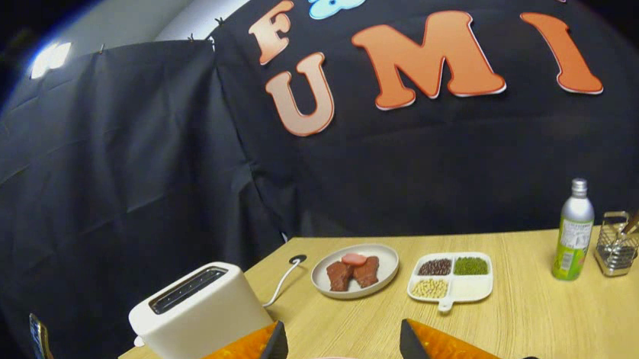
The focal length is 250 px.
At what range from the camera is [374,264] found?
524mm

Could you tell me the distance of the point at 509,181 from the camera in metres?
0.534

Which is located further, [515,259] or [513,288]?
[515,259]

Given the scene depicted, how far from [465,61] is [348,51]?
1.195ft

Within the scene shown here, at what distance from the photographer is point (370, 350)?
0.280 meters

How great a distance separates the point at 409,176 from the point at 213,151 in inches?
34.63

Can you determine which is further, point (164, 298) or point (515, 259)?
point (515, 259)

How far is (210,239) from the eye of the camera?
1.021 meters

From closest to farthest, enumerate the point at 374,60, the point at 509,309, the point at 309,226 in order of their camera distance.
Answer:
the point at 509,309, the point at 374,60, the point at 309,226

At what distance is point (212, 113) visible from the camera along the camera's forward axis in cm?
114.8

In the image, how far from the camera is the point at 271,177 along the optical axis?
1176 mm

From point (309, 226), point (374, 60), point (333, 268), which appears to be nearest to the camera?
point (333, 268)

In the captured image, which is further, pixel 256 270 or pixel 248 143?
pixel 248 143

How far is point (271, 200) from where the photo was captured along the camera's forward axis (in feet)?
3.869

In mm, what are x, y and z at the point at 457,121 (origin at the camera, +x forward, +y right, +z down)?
(589, 360, -196)

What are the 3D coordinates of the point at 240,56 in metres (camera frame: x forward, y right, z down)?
(1.030, -0.384, -0.700)

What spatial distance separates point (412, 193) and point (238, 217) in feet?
2.534

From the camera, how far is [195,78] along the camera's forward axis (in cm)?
110.1

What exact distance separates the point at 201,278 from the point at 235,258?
75.8cm

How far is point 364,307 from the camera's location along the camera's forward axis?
1.301ft

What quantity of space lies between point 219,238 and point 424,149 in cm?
94.0

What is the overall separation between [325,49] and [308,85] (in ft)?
0.553

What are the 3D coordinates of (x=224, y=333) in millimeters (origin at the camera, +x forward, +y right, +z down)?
(293, -155, 258)
